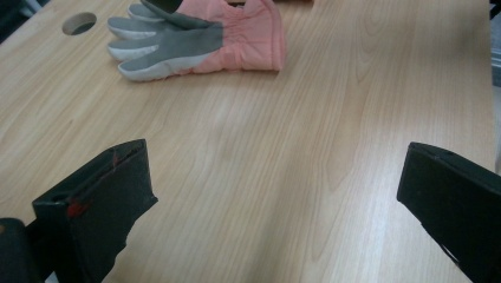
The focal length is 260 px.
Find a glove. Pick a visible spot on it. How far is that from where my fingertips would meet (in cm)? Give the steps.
Where the fingertips would meet: at (272, 158), depth ≈ 11.4 cm
Glove: at (214, 37), depth ≈ 27.1 cm
Ahead = object depth − fingertip depth = 27.1 − 11.4 = 15.7 cm
Right of the fingertips ≈ -4.8 cm
Down from the fingertips ≈ -11.9 cm
Distance = √(ahead² + right² + down²) = √(15.7² + (-4.8)² + (-11.9)²) = 20.3 cm
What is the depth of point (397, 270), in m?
0.19
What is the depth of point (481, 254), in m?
0.06
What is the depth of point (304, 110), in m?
0.26
